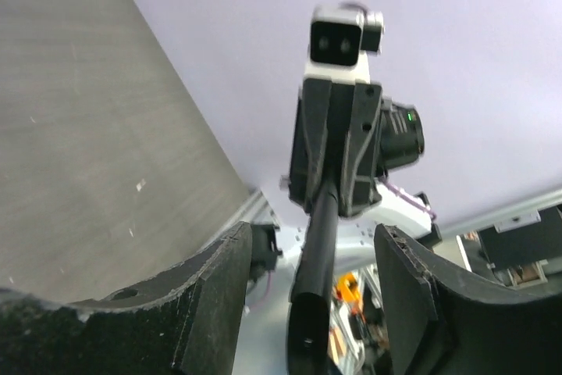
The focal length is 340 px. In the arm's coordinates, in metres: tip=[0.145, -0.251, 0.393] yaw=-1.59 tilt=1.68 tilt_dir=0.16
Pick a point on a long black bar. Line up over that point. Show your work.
Long black bar: pixel (307, 330)
Going straight down, the gripper lands: left of the image
Offset right in the image ≈ -0.006 m, after correcting for the viewing angle (in raw pixels, the point is right of the landing spot)
Offset up in the image ≈ -0.050 m
Image right, in the arm's axes = (cos(yaw), sin(yaw)) = (cos(-1.59), sin(-1.59)) = (-0.019, -1.000)
Image up, in the arm's axes = (-sin(yaw), cos(yaw)) = (1.000, -0.019)
Move = offset right × image right + offset up × image up = -0.006 × (-0.019, -1.000) + (-0.050) × (1.000, -0.019) = (-0.050, 0.007) m
Goal = tip + move = (0.145, -0.251) + (-0.050, 0.007) = (0.095, -0.244) m
Length of the move = √((-0.050)² + 0.007²) = 0.050 m
Already lined up (within 0.02 m)? 0.050 ≥ 0.02, so no
